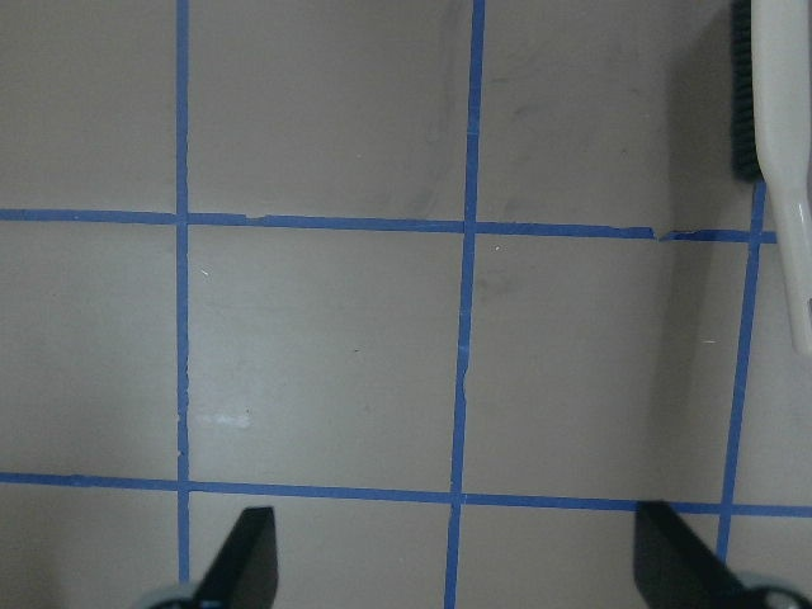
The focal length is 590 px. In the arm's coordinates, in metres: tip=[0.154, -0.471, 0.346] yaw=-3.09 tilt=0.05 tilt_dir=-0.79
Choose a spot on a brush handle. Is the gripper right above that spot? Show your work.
Brush handle: pixel (777, 94)
Where the gripper would land: (438, 350)
Error right in the picture ≈ 0.247 m
Error up in the picture ≈ 0.192 m
Picture right, in the arm's axes = (cos(yaw), sin(yaw)) = (cos(-3.09), sin(-3.09)) = (-0.999, -0.052)
Picture up, in the arm's axes = (-sin(yaw), cos(yaw)) = (0.052, -0.999)
Move = error right × picture right + error up × picture up = 0.247 × (-0.999, -0.052) + 0.192 × (0.052, -0.999) = (-0.237, -0.205) m
New position = tip + move = (0.154, -0.471) + (-0.237, -0.205) = (-0.083, -0.676) m
Length of the move = √((-0.237)² + (-0.205)²) = 0.313 m
Lined up (within 0.02 m)? 0.313 ≥ 0.02, so no
